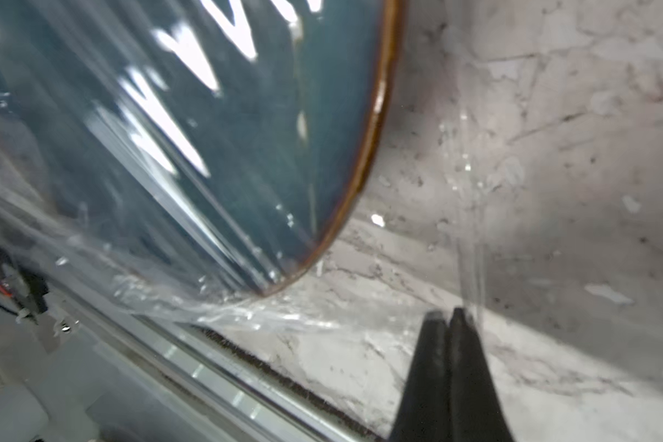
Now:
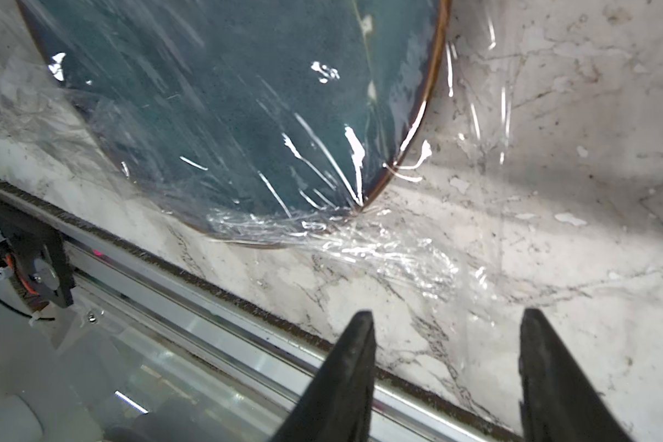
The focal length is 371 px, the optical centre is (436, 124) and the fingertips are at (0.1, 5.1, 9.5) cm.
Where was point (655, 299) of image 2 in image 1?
out of view
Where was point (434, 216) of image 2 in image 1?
[418, 267]
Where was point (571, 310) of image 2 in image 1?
[602, 406]
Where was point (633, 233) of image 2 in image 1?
out of view
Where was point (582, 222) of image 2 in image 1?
[625, 300]
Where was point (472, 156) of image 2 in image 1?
[466, 197]
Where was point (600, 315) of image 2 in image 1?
[644, 419]
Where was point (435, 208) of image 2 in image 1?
[419, 257]
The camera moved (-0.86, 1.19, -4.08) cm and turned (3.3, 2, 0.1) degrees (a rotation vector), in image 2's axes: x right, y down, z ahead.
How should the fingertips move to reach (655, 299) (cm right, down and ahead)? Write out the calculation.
In image 1: out of view, so can't triangulate
Estimated depth ≈ 12.4 cm
Right of the camera ≈ 7.3 cm
Down from the camera ≈ 5.5 cm
Offset = (right, down, depth) − fingertips = (7.3, 5.5, 12.4) − (0.1, 5.1, 9.5) = (7.2, 0.4, 2.9) cm
Between the fingers? no
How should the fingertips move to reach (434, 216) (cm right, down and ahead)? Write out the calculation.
In image 1: (418, 267)
Lens distortion: small
With the camera's turn undone = (418, 267) rotated by (-3.3, -2, -0.1) degrees = (405, 293)
Disparity in y = 293 − 216 = 77 px
Pixels from centre = 293 − 124 = 169 px
Depth = (focal length × move down − pixels from centre × move ahead) / disparity = (371 × 1.19 − 169 × (-4.08)) / 77 = (441.49 − (-689.52)) / 77 = 1131.01 / 77 = 14.7 cm
Right of the camera ≈ -0.1 cm
Down from the camera ≈ 3.4 cm
Offset = (right, down, depth) − fingertips = (-0.1, 3.4, 14.7) − (0.1, 5.1, 9.5) = (-0.2, -1.7, 5.2) cm
Between the fingers? no
